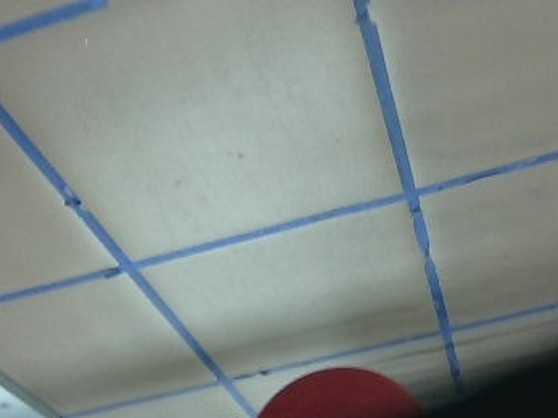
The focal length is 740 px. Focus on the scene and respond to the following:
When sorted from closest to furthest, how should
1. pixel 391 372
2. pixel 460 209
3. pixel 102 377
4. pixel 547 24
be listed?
1. pixel 547 24
2. pixel 460 209
3. pixel 102 377
4. pixel 391 372

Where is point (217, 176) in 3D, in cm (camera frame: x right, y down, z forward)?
(-4.5, -2.4, 54.2)

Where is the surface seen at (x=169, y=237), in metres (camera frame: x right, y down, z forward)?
(-0.087, 0.022, 0.594)

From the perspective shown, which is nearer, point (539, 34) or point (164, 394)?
point (539, 34)

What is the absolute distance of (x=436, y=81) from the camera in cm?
49.0

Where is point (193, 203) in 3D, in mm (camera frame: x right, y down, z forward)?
(-65, -4, 564)

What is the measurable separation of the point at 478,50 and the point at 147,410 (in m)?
0.565

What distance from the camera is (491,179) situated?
57.8cm

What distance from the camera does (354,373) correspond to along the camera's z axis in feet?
0.455

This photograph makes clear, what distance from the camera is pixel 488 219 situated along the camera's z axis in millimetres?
618

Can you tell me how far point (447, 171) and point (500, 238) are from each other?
114 mm

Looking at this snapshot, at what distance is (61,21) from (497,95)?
288mm

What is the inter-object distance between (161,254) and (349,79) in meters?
0.228

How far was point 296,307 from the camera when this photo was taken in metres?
0.699

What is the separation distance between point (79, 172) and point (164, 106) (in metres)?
0.088

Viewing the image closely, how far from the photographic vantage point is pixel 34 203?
1.790 feet

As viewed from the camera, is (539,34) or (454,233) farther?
(454,233)

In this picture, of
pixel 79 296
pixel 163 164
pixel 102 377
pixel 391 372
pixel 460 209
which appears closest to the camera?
pixel 163 164

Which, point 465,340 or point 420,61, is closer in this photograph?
point 420,61

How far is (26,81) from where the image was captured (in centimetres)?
45.5

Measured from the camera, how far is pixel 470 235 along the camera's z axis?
2.082 ft

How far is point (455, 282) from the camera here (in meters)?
0.692
